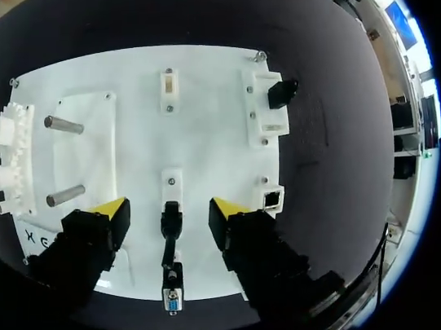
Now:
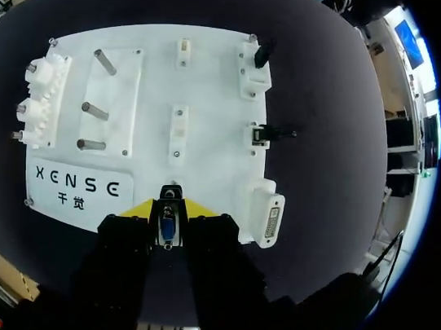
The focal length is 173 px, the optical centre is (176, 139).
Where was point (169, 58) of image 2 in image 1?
[150, 98]
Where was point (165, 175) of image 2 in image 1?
[161, 247]
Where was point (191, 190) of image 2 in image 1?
[193, 258]
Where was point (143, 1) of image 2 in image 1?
[113, 15]
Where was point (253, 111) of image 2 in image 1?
[263, 162]
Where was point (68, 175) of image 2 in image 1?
hidden
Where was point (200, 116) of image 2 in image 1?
[199, 180]
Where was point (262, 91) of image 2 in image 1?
[276, 136]
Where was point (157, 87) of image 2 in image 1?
[139, 146]
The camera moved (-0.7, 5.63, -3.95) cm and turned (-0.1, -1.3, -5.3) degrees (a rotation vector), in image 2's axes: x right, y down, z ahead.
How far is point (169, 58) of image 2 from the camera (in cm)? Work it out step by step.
Same point in image 1: (150, 98)
Lens distortion: too large to triangulate
Estimated depth ≈ 17.6 cm
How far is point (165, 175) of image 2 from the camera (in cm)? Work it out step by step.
Same point in image 1: (161, 247)
Lens distortion: too large to triangulate
Estimated depth ≈ 16.7 cm
